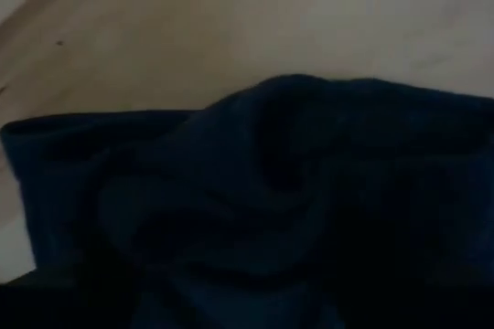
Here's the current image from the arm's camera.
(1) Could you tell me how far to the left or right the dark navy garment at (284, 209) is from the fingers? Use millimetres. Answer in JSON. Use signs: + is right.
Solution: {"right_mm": 12}
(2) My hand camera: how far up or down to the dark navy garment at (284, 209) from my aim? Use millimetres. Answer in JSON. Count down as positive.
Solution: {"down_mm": -15}
